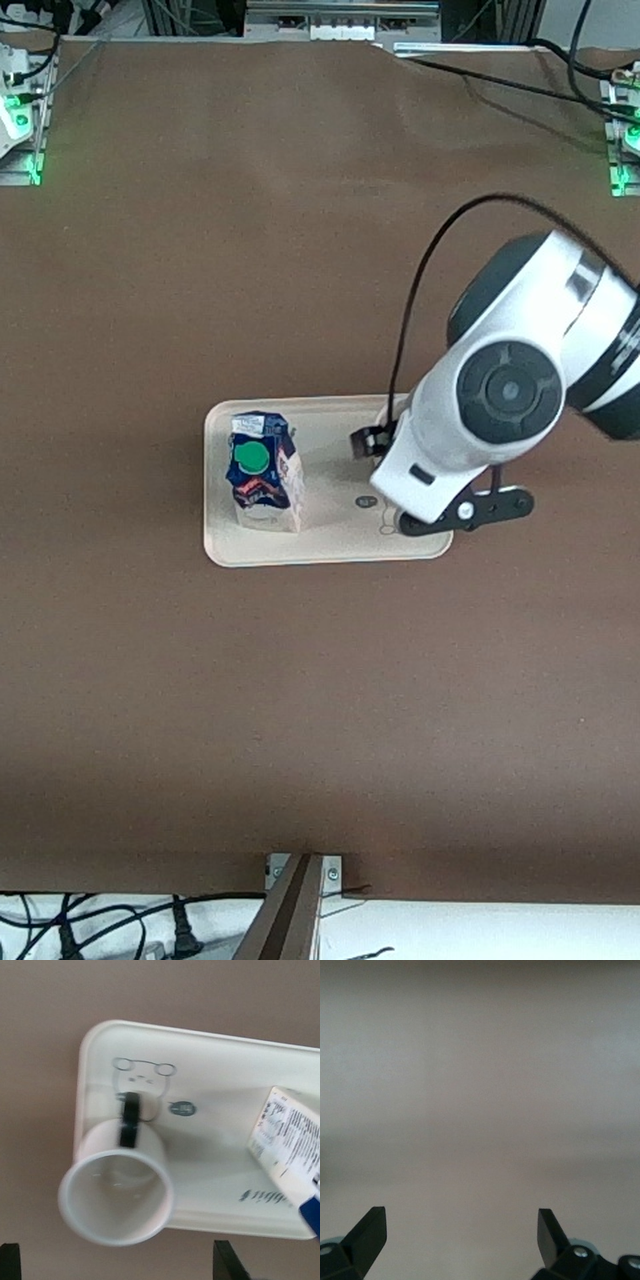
Distance between end-effector fingertips and the tray at pixel x=220, y=1072? In cm, please. Roughly is fine. Use a full sentence.
=> The tray at pixel x=220, y=1072 lies roughly 21 cm from the fingertips.
How far is it, along the gripper's heading, from the fingertips to the white cup at pixel x=116, y=1198? In cm, please. Roughly is fine. Use a full sentence.
=> Along where the gripper points, the separation between its tips and the white cup at pixel x=116, y=1198 is 18 cm.
I'm aiming for the white cup at pixel x=116, y=1198: left or right from here? Use a full sentence.
=> Compared with the jaws, the white cup at pixel x=116, y=1198 is off to the left.
